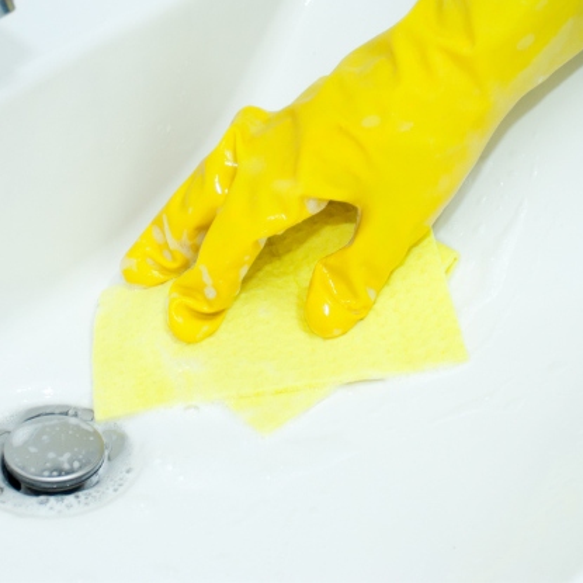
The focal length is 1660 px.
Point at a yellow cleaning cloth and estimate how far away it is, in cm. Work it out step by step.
Location: (276, 333)
Edge pixels: (96, 370), (450, 299)
Apparent size = sqrt((450 - 96)**2 + (370 - 299)**2) = 361 px
Actual size ~ 15.5 cm
Distance from the camera = focal length * actual size / apparent size = 1660 * 15.5 / 361 = 71.3 cm
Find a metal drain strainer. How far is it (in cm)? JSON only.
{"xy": [52, 461], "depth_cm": 67.6}
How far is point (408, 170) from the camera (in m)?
0.690
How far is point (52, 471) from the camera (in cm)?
67.2
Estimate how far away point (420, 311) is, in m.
0.717
